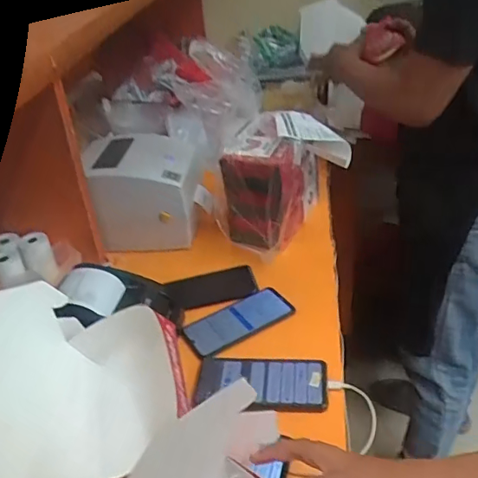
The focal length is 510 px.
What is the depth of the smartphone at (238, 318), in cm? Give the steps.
Edge pixels: (190, 346), (286, 299)
True span parallel to the image plane: about 16.2 cm
Span in the image = sqrt((286 - 190)^2 + (346 - 299)^2) = 107 px
Distance = focal length * true span / span in the image = 510 * 16.2 / 107 = 77.2 cm
